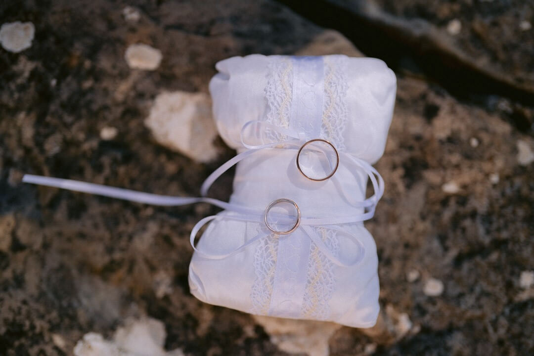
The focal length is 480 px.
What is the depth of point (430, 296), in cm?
27.0
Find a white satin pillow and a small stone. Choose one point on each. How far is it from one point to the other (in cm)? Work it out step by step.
White satin pillow: pixel (274, 176), depth ≈ 23.5 cm
Small stone: pixel (184, 124), depth ≈ 27.0 cm
Offset in the image plane ≈ 5.9 cm
Depth offset = 27.0 - 23.5 = 3.5 cm
Straight-line distance = √(offset in the image plane² + depth offset²) = √(5.9² + 3.5²) = 6.9 cm
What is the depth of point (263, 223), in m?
0.23
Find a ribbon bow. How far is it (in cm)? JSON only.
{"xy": [239, 208], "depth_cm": 23.8}
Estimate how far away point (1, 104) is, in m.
0.27
